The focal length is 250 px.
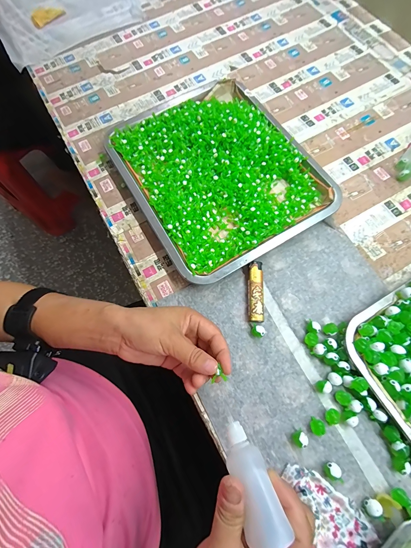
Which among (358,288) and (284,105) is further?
(284,105)

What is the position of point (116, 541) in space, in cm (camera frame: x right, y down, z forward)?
(-9.4, 28.2, 26.6)

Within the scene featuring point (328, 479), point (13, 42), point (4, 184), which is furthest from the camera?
point (4, 184)

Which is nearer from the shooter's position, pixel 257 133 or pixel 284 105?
pixel 257 133

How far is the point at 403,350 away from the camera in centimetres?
28.5

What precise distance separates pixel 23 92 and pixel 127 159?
0.707 meters

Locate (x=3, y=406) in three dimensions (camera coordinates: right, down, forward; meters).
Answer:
(-0.148, 0.097, 0.184)

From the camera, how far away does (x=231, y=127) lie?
38.5 cm

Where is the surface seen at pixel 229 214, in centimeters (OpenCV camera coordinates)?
(3.6, -8.8, 37.3)

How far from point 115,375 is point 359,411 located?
34.1cm

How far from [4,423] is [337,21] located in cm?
81.5

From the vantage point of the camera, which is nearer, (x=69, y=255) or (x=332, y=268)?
(x=332, y=268)

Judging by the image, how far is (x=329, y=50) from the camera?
0.490m

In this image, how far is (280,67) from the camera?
0.477m

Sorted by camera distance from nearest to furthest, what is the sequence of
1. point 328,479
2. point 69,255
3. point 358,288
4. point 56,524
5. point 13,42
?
1. point 56,524
2. point 328,479
3. point 358,288
4. point 13,42
5. point 69,255

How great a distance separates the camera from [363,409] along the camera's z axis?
0.287 metres

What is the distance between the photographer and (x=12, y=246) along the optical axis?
114.7 centimetres

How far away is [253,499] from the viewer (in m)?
0.188

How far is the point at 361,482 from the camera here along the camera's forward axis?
27.1 centimetres

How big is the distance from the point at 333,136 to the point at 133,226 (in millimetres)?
359

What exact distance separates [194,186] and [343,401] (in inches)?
13.38

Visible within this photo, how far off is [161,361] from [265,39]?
633mm

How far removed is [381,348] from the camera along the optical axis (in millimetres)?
288
